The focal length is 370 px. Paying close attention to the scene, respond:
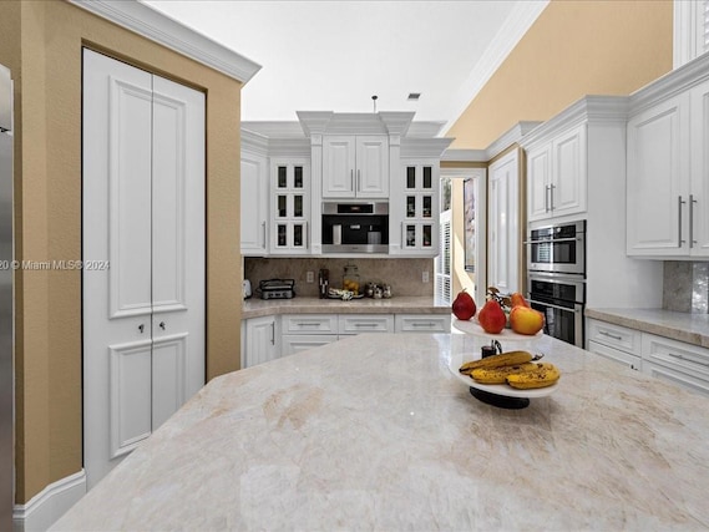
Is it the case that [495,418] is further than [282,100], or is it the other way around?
[282,100]

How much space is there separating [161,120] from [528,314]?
218 centimetres

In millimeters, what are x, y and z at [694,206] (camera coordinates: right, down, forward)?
(1854, -327, 2030)

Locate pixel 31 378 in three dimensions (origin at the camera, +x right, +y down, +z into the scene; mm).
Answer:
(-1449, 503, 1635)

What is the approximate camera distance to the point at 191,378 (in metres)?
2.29

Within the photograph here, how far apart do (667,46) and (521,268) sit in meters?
1.85

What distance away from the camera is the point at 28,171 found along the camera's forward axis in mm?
1609

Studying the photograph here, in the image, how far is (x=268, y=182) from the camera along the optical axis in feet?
11.7

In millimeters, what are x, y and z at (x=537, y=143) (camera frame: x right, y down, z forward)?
(1581, -1055, 3199)

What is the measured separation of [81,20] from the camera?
178 cm

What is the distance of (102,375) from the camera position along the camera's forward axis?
1.90 meters

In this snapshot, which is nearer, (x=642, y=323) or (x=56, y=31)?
(x=56, y=31)

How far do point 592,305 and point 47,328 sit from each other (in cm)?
317

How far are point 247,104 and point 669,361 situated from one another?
18.1ft

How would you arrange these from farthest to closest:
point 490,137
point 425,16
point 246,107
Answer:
point 246,107 → point 490,137 → point 425,16

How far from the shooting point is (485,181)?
4300 millimetres

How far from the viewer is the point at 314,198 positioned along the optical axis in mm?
3505

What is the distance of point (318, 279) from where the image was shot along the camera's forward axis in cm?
398

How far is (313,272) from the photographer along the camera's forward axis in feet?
13.1

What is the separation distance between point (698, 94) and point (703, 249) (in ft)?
2.73

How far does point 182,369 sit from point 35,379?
721 mm

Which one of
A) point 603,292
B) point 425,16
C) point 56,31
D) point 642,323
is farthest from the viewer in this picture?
point 425,16

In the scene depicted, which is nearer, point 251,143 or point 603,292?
point 603,292
